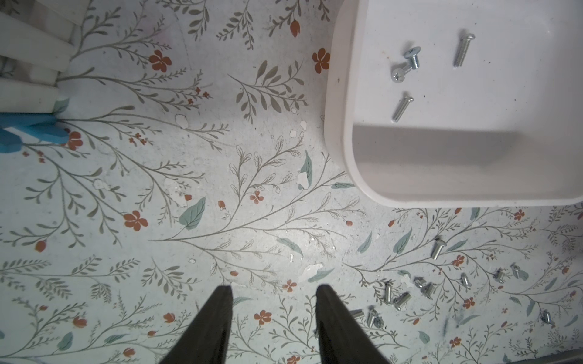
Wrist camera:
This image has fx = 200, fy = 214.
whats closer to the camera pixel column 240, row 122 or pixel column 183, row 326
pixel column 240, row 122
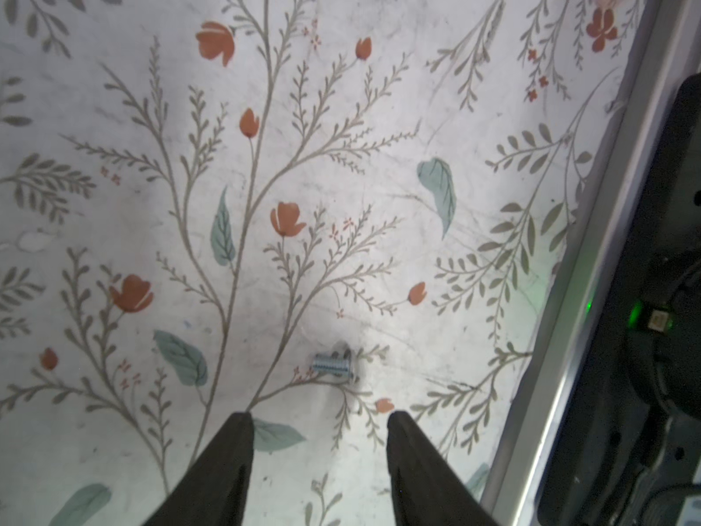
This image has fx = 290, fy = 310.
whats closer to the camera pixel column 581, row 408 or pixel column 125, row 228
pixel column 125, row 228
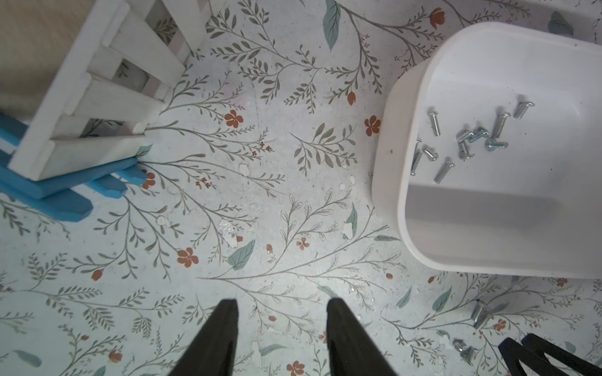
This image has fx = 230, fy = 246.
whats closer to the camera pixel column 521, row 208 or pixel column 178, row 2
pixel column 178, row 2
